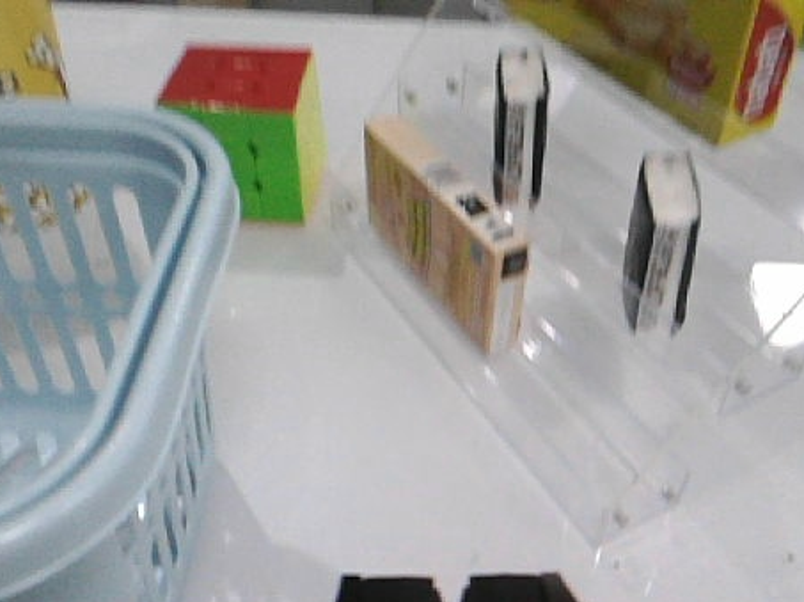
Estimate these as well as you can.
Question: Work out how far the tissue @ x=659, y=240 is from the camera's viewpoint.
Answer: 39.8 centimeters

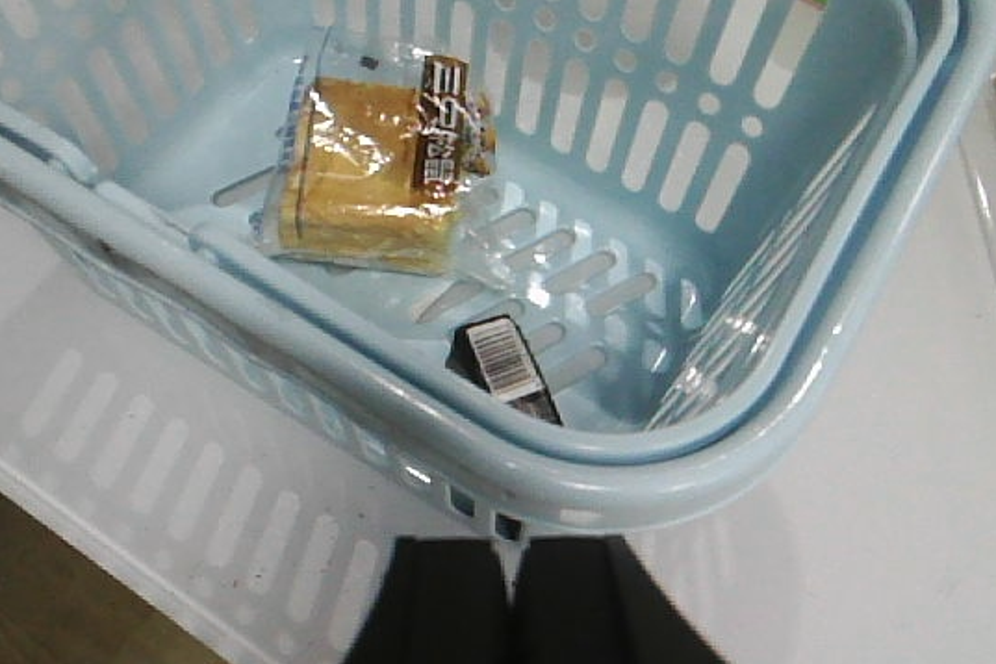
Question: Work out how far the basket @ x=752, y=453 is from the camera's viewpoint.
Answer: 19.6 centimeters

